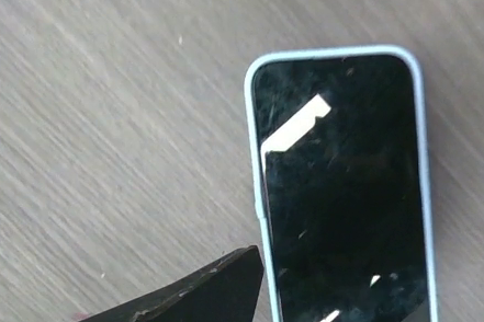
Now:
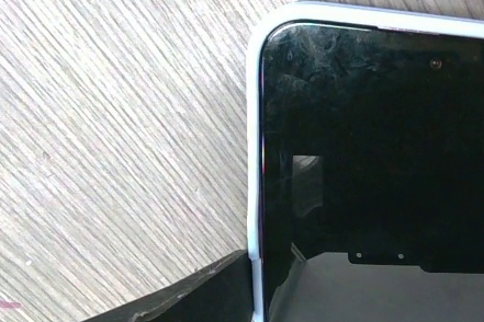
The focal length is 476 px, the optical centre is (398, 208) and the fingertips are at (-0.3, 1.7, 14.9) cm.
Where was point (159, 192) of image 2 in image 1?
[189, 191]
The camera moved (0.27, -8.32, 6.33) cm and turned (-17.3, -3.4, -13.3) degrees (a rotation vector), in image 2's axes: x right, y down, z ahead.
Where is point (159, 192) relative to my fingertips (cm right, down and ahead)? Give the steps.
Match in image 1: (189, 191)
Lens distortion: small
With the camera's turn undone = (189, 191) rotated by (17.3, 3.4, 13.3) degrees = (235, -4)
Disparity in y = -4 − 192 = -196 px
Pixels from centre = -4 − 208 = -212 px
Depth = (focal length × move down − pixels from centre × move ahead) / disparity = (476 × (-8.32) − (-212) × 6.33) / (-196) = (-3960.32 − (-1341.96)) / (-196) = -2618.36 / (-196) = 13.4 cm
Right of the camera = (x − centre x) × depth / focal length = (159 − 398) × 13.4 / 476 = -6.7 cm
Down from the camera = (y − centre y) × depth / focal length = (192 − 208) × 13.4 / 476 = -0.5 cm
Offset = (right, down, depth) − fingertips = (-6.7, -0.5, 13.4) − (-0.3, 1.7, 14.9) = (-6.4, -2.2, -1.5) cm
Would the fingertips close on that exact spot? no
